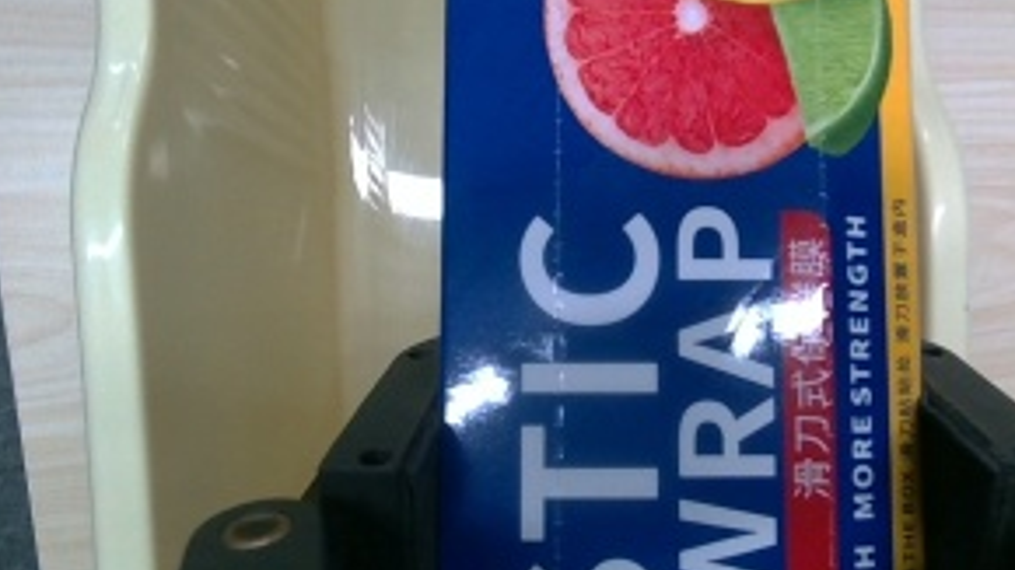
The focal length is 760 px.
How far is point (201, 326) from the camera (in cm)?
16.4
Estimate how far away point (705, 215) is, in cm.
8.3
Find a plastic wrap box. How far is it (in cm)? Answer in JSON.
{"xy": [666, 354], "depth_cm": 8.2}
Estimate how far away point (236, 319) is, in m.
0.185
